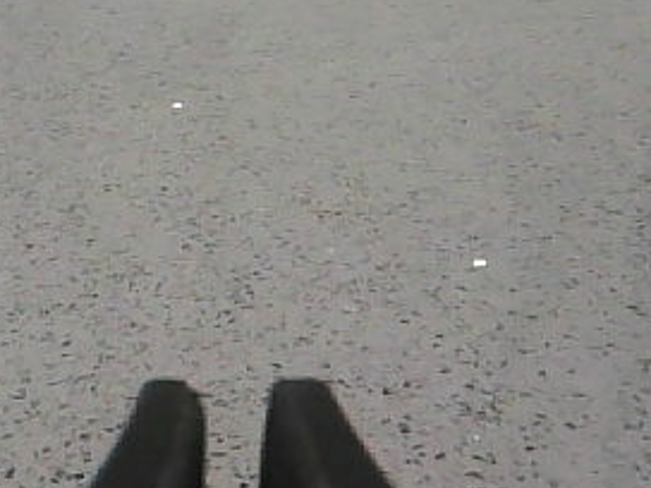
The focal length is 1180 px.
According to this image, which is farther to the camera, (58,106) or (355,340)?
(58,106)

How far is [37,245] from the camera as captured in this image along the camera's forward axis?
1.168ft

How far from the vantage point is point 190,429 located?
3.97 inches

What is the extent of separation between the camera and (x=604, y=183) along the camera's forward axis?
1.254ft

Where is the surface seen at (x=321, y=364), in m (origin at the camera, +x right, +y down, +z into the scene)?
(-0.001, 0.030, 0.296)

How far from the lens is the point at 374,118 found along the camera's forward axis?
0.437 meters

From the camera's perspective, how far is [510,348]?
30.1 cm

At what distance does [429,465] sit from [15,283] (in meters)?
0.138

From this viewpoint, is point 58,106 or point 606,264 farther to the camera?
point 58,106

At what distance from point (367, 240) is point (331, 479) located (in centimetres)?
25.8

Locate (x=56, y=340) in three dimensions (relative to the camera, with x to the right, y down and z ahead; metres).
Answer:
(-0.070, 0.025, 0.308)

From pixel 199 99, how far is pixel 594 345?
0.214 meters

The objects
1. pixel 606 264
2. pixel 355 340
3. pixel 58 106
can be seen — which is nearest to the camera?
pixel 355 340

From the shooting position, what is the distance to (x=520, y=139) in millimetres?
415

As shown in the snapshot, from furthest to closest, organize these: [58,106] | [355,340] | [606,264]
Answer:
[58,106] > [606,264] > [355,340]

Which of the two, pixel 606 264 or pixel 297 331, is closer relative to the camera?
pixel 297 331

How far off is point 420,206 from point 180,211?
7.5 cm

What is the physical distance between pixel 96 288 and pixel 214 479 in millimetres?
92

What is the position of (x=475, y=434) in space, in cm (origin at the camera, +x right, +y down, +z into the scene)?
(3.3, 4.2, 27.1)

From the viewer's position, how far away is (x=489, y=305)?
31.9 cm

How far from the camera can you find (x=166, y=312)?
1.048 feet

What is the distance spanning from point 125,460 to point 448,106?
362 mm

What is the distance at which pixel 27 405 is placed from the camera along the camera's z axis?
284mm
